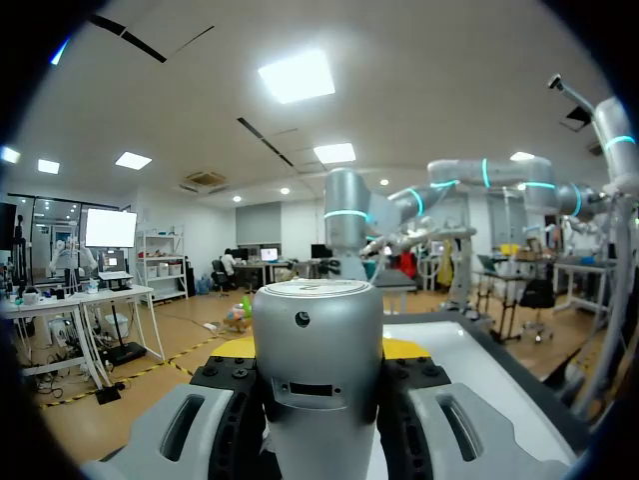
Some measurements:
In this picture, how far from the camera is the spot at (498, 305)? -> 2.49 m
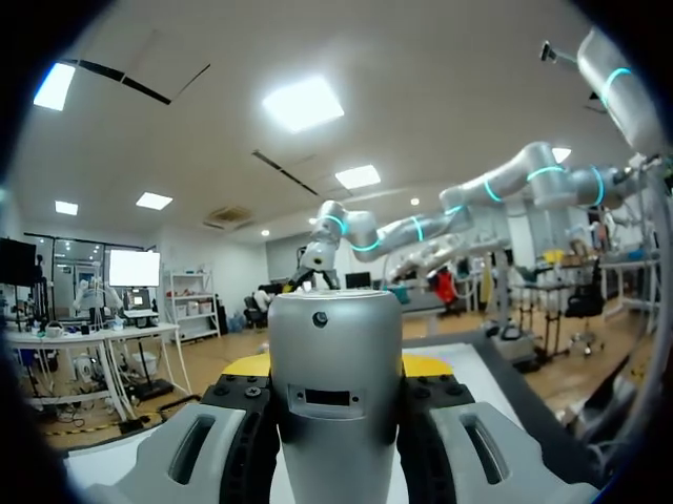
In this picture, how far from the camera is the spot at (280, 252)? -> 5.67 m
